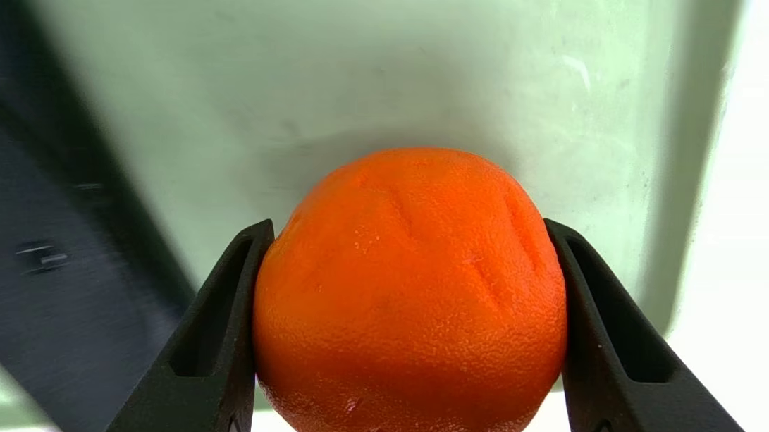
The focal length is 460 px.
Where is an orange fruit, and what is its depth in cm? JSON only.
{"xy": [409, 330], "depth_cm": 7.9}
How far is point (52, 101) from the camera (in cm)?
11.7
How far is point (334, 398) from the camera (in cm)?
8.2
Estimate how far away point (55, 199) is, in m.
0.121
